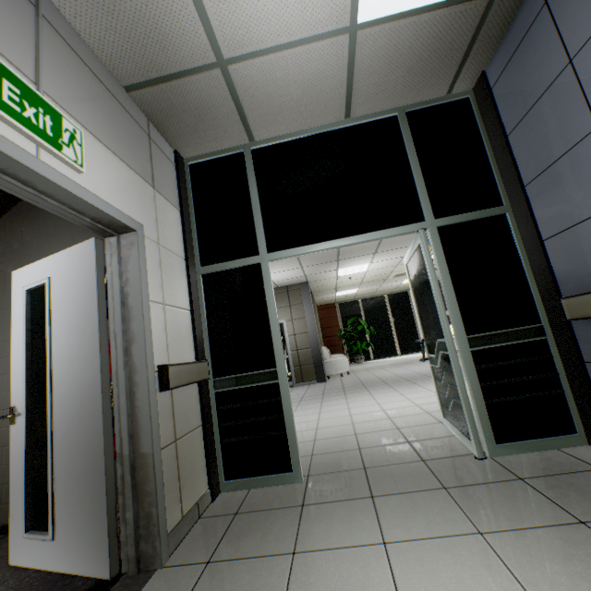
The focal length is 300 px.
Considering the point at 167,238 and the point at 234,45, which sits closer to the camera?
the point at 234,45

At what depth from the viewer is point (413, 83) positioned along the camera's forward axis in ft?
8.91

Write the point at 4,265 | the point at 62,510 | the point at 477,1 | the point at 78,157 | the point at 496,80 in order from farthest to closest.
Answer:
the point at 4,265 → the point at 496,80 → the point at 477,1 → the point at 62,510 → the point at 78,157

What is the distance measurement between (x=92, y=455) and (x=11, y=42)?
2236 mm

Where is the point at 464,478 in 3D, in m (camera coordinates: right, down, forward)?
(1.21, 1.31, 2.12)

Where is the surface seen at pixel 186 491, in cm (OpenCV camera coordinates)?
(-79, 141, 212)

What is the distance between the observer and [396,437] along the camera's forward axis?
10.5 ft

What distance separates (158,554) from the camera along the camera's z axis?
1.72 metres

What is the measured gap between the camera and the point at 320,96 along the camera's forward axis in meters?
2.69

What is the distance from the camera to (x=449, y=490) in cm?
200

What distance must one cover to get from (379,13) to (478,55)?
3.59 ft

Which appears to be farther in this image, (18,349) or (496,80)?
(496,80)

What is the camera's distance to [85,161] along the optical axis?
1744 mm

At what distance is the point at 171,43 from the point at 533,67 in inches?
103

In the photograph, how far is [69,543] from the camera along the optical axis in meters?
1.82

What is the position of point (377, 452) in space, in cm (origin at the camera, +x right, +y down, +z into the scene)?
(79, 153, 287)

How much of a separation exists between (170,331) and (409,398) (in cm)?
419

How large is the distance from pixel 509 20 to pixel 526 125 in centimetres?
80

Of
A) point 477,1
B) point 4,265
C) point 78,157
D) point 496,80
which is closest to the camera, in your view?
point 78,157

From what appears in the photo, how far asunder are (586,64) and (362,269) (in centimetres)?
772

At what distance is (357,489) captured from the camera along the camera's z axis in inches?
87.4

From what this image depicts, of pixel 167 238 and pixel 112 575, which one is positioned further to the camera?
pixel 167 238

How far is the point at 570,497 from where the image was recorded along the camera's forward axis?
171 cm
